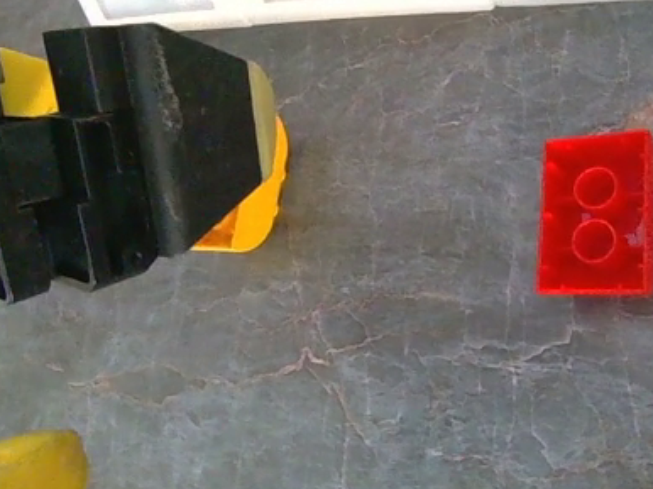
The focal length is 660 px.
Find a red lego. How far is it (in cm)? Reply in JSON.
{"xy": [601, 229], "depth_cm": 19.0}
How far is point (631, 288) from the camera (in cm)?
17.7
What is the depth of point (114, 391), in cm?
30.8
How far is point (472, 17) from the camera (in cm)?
26.3
